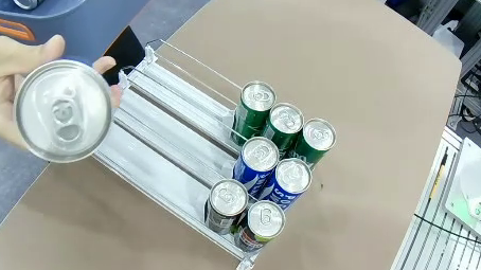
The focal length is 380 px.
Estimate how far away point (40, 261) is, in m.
0.549
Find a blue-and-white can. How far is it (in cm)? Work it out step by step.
Pixel: (259, 157)
Endpoints: (239, 155), (270, 173)
Apparent span = √((270 − 239)² + (173 − 155)²) = 36 px
Physical span ≈ 4.7 cm
Distance = focal length × physical span ÷ apparent span = 380 × 4.7 ÷ 36 = 49.6 cm
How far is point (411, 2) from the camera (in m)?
2.152
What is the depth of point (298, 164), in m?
0.515
